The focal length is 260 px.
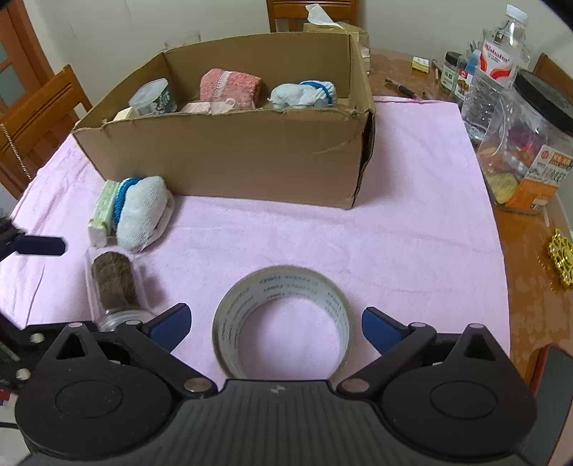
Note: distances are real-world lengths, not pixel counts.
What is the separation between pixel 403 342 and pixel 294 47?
0.360m

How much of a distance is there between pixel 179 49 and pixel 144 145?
0.229m

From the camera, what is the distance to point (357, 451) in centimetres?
3.6

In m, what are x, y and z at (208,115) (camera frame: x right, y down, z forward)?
(-0.048, -0.091, 0.167)

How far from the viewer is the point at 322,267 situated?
211mm

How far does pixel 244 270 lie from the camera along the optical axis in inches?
8.55

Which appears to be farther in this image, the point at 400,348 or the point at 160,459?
the point at 400,348

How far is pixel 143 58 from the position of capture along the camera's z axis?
1098 mm

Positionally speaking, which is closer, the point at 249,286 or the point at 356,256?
the point at 249,286

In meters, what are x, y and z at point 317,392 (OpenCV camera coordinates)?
(0.009, 0.034, 0.054)

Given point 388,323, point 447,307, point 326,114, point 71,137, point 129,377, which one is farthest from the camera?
point 71,137

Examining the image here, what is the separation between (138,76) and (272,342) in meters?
0.366

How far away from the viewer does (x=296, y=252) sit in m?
0.220

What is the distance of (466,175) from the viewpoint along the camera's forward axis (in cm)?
24.4

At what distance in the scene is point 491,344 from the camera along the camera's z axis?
6.4cm

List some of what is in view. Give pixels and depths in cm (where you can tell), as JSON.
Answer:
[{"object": "box", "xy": [233, 158], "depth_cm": 20.3}, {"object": "big black-lidded jar", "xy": [526, 143]}, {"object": "tape roll", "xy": [287, 283], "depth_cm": 17.9}, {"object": "gold ornament", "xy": [562, 258]}]

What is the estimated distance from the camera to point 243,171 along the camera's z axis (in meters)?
0.216

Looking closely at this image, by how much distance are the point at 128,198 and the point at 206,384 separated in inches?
9.01
